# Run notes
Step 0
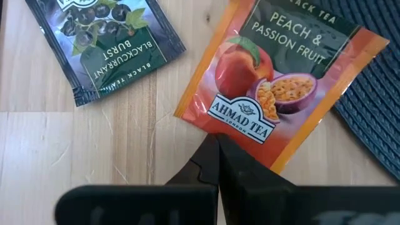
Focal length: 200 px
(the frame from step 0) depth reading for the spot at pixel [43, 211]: 0.109 m
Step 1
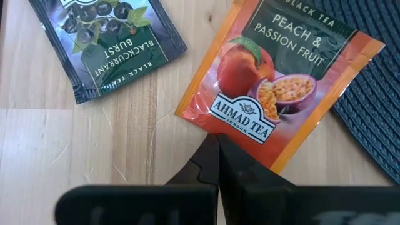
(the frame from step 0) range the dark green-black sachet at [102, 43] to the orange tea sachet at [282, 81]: 0.096 m
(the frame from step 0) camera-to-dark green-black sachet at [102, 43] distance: 0.110 m
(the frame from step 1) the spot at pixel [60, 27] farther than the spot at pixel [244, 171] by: 0.044 m
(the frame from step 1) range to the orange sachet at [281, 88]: 0.095 m
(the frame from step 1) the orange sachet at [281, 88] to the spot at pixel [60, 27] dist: 0.122 m
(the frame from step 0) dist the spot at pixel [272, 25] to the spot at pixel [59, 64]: 0.113 m
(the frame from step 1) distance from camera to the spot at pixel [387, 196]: 0.035 m
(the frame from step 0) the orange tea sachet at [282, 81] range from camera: 0.094 m
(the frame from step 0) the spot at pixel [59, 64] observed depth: 0.111 m
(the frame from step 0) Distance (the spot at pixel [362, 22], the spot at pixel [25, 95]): 0.193 m
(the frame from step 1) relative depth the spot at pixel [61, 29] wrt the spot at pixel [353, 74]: 0.023 m
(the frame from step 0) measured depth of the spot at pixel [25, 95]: 0.114 m
